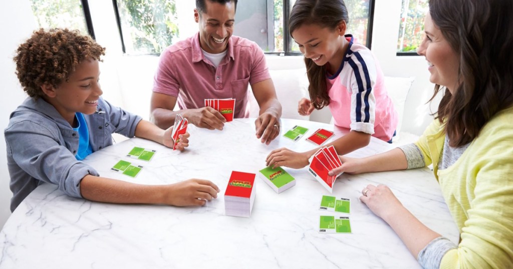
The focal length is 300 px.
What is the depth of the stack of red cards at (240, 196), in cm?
100.4
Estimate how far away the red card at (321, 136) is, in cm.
155.0
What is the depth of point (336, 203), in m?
1.051
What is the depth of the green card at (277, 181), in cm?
117.5
